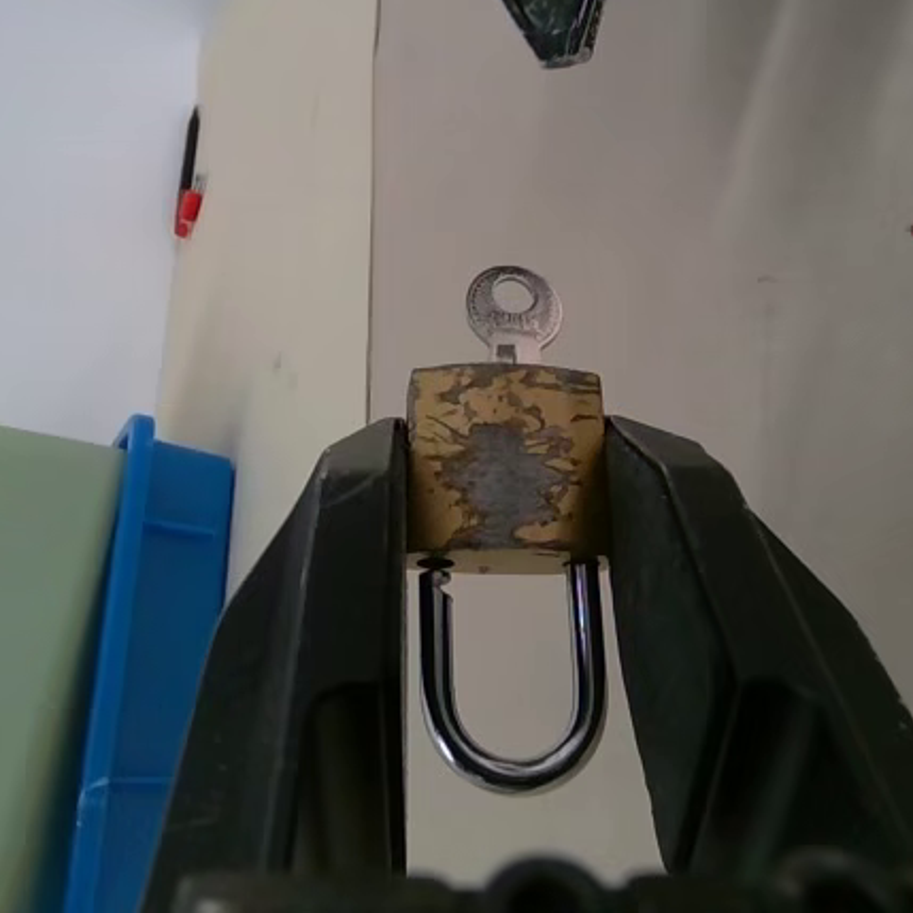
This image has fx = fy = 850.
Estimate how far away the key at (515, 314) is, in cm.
11.0
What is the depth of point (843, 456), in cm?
14.8
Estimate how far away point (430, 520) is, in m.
0.091
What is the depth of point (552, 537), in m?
0.090
